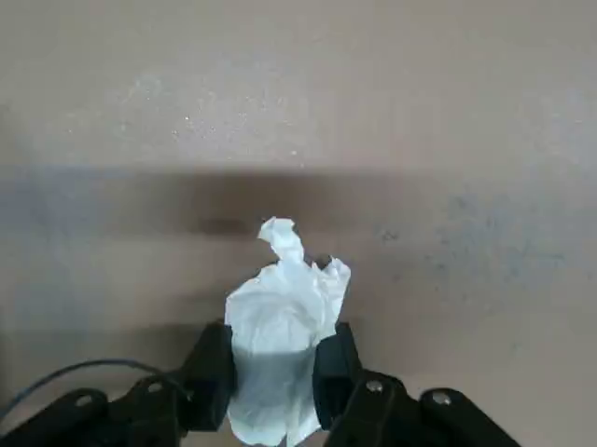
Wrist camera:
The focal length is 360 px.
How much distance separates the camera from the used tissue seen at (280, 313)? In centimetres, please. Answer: Around 14.4cm.
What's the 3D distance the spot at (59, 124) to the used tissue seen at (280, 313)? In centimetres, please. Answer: Somewhere around 12.3cm.
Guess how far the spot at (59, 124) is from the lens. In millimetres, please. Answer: About 152mm.
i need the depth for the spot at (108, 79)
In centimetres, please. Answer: That's 15.2cm.
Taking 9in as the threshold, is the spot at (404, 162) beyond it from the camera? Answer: No
